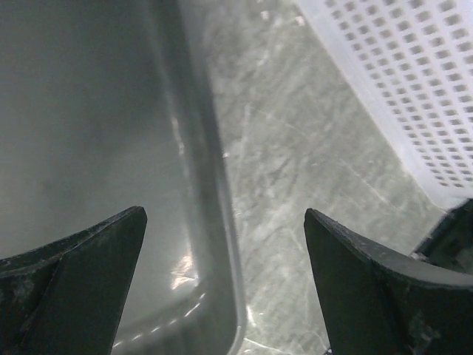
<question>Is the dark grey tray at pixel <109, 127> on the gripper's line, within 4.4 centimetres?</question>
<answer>no</answer>
